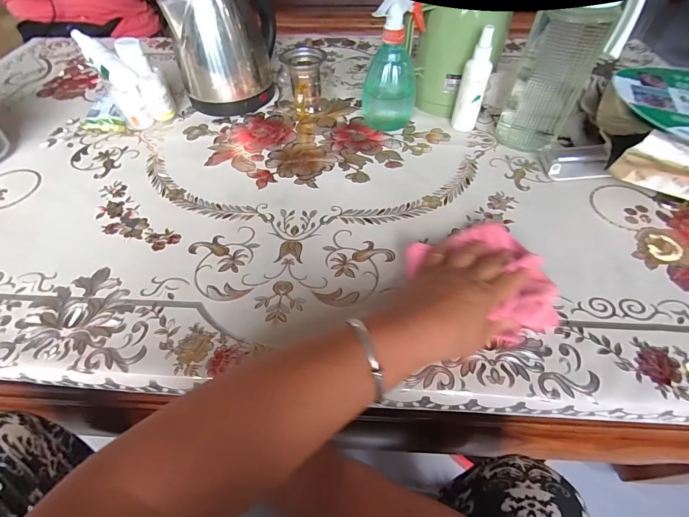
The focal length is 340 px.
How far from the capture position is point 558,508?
282 mm

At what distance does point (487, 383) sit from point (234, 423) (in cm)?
21.8

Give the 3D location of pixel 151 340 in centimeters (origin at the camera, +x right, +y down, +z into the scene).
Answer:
(-18.9, 8.0, 33.2)

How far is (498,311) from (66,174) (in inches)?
23.55

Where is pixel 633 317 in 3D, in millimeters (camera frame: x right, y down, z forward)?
(289, 59, 338)

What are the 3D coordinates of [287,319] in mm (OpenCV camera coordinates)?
(-58, 62, 345)

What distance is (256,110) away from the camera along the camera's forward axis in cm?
58.3

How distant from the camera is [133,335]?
0.337 meters

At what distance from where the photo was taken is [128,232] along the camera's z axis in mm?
422

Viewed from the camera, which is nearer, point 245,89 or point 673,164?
point 673,164

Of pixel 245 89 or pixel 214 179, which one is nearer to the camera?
pixel 214 179

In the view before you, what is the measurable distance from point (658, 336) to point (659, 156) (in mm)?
195

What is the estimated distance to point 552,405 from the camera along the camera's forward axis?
0.977ft

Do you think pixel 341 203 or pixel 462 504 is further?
pixel 341 203

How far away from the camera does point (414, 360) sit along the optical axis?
26.2 cm

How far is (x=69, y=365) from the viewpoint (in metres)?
0.318

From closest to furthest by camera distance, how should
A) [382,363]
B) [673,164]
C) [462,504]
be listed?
[382,363] < [462,504] < [673,164]

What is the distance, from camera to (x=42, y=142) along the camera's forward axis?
54.2 centimetres

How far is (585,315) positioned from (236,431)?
339 millimetres

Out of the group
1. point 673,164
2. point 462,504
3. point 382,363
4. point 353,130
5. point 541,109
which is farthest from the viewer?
point 353,130

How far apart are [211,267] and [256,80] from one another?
1.189 ft

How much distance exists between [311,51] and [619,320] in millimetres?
556

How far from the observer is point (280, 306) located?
0.354 metres
